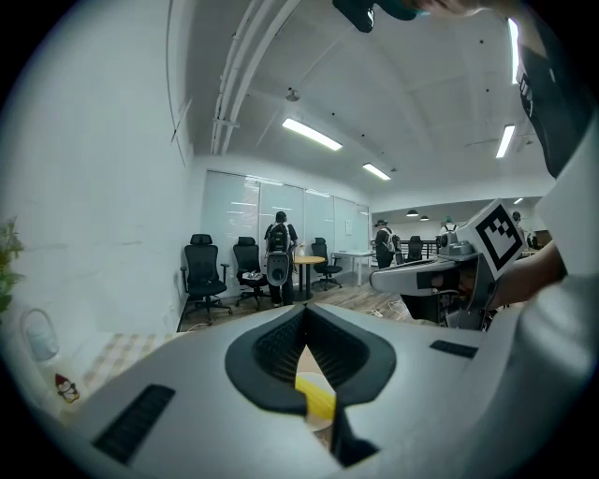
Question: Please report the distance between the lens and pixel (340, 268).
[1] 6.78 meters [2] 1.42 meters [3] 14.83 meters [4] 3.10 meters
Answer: [4]

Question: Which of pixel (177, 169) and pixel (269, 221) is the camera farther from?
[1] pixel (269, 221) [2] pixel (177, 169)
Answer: [1]

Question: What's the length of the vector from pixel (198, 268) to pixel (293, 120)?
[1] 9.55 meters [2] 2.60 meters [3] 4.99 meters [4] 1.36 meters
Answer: [2]

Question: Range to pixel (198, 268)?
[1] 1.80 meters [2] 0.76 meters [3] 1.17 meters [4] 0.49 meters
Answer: [1]

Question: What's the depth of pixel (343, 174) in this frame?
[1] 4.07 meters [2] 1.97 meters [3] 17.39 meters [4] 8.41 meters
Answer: [1]

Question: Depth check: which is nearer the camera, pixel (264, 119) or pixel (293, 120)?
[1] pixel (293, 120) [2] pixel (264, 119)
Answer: [1]

